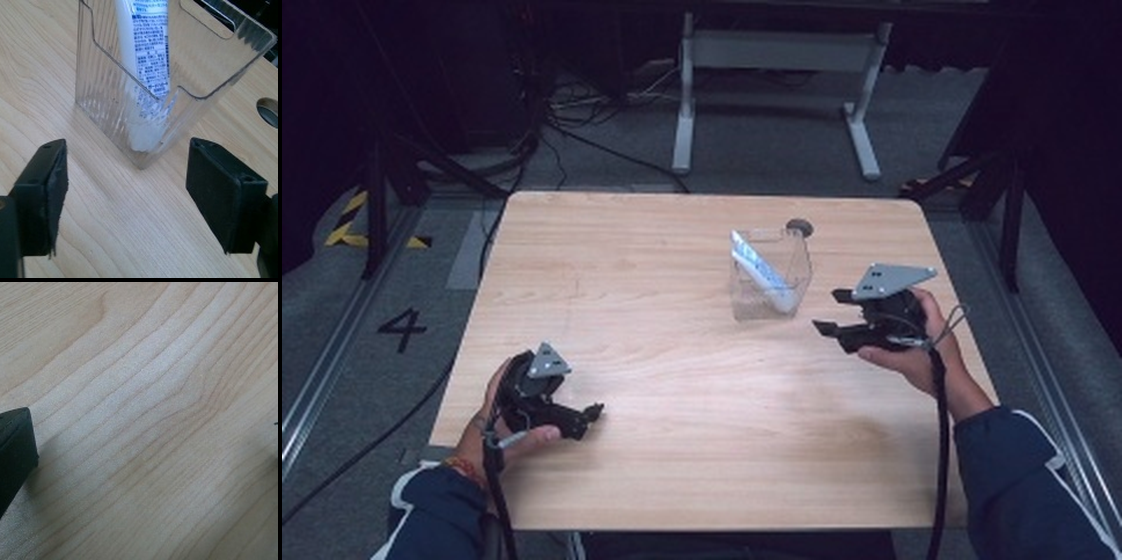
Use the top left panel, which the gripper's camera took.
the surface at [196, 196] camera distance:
9.7cm
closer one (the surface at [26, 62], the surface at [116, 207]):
the surface at [116, 207]
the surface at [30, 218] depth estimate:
6.8cm
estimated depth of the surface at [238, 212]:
7.4cm
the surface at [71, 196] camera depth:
19.8cm
